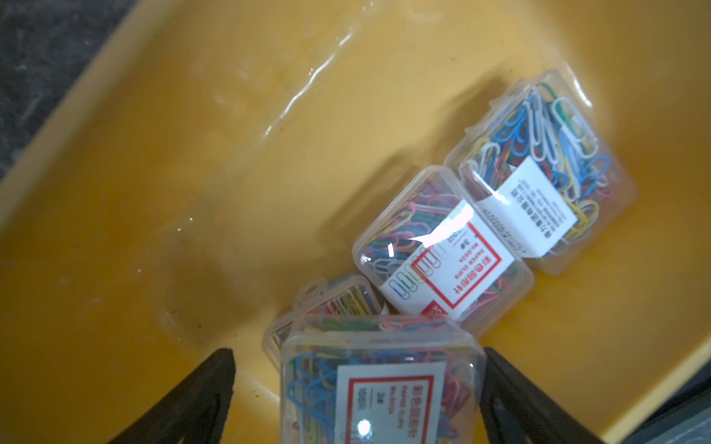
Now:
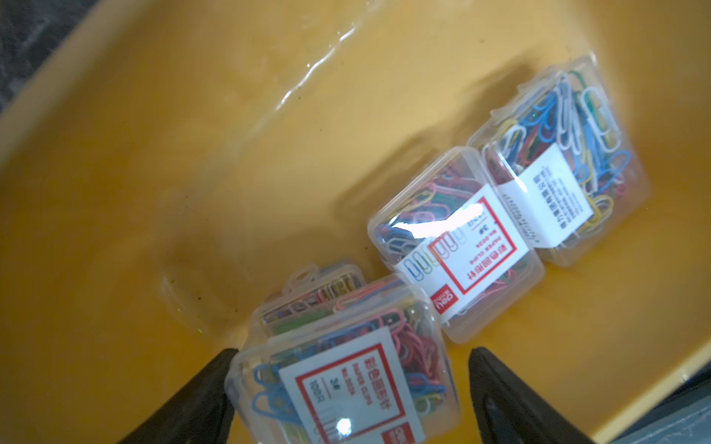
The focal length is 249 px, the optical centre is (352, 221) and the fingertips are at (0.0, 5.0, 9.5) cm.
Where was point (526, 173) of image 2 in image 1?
[503, 188]
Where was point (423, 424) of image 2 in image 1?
out of view
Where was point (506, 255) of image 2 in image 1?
[491, 267]
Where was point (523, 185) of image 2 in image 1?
[502, 198]
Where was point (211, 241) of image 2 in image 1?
[207, 274]
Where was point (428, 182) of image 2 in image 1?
[407, 202]
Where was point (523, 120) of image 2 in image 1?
[494, 137]
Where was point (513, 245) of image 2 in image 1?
[497, 256]
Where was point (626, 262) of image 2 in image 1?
[615, 265]
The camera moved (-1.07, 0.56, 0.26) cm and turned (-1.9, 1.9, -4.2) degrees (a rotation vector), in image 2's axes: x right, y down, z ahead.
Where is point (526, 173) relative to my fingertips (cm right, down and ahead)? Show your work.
In image 1: (503, 188)
Lens distortion: small
Without the rotation = (503, 188) rotated by (1.9, -1.9, 4.2) degrees = (495, 191)
Shift in x = 495 - 526 = -31 px
Pixels from centre = 495 - 352 = 143 px
Depth = (focal length * move right - pixels from centre * move ahead) / shift = (249 * (-1.07) - 143 * 0.26) / (-31) = (-266.43 - 37.18) / (-31) = -303.61 / (-31) = 9.8 cm
Right of the camera = (x - centre x) * depth / focal length = (526 - 352) * 9.8 / 249 = 6.8 cm
Down from the camera = (y - centre y) * depth / focal length = (173 - 221) * 9.8 / 249 = -1.9 cm
From the fingertips = (right, down, depth) - fingertips = (6.8, -1.9, 9.8) - (0.0, 5.0, 9.5) = (6.8, -6.9, 0.3) cm
Would the fingertips close on that exact spot? no
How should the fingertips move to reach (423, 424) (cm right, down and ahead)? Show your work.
In image 1: out of view, so can't triangulate
Depth by eye: about 8.0 cm
Right of the camera: about 2.3 cm
Down from the camera: about 6.1 cm
From the fingertips = (right, down, depth) - fingertips = (2.3, 6.1, 8.0) - (0.0, 5.0, 9.5) = (2.3, 1.1, -1.5) cm
Would the fingertips close on that exact spot? maybe
